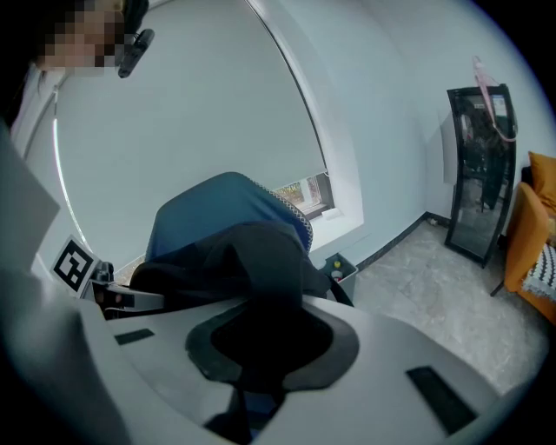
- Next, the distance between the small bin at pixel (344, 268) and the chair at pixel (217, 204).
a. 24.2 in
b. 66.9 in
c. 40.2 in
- a
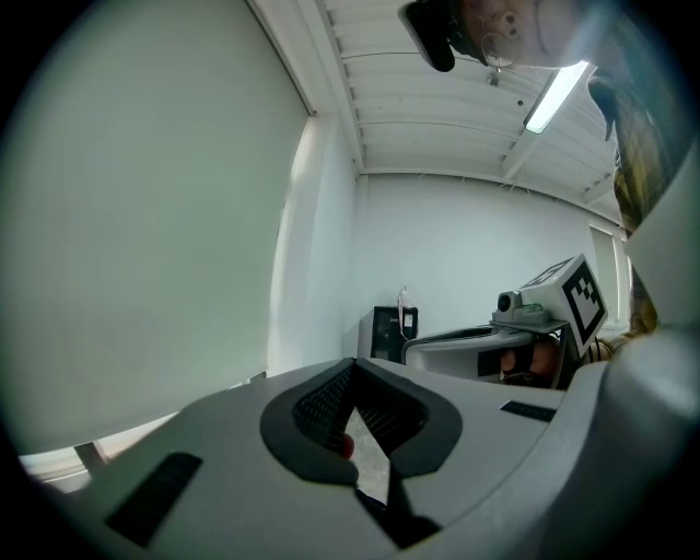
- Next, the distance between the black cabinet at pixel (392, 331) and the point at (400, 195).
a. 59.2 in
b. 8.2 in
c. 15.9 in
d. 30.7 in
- a
